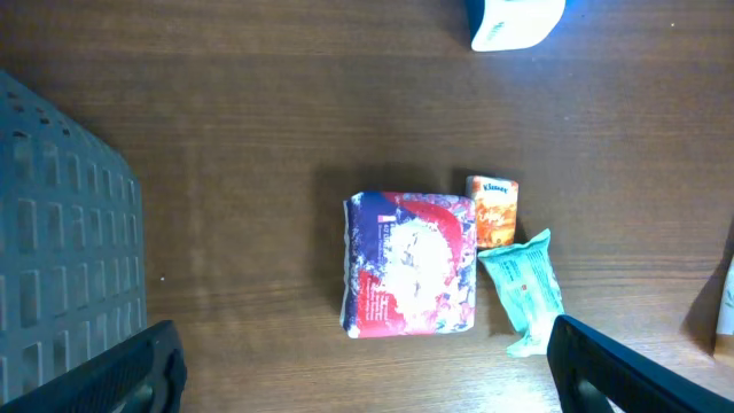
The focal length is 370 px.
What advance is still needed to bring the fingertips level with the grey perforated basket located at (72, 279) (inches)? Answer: 5
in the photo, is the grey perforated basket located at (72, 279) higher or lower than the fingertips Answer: higher
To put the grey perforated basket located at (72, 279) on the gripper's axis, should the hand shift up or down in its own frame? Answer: down
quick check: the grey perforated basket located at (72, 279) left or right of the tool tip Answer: left
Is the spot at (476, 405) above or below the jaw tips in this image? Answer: below
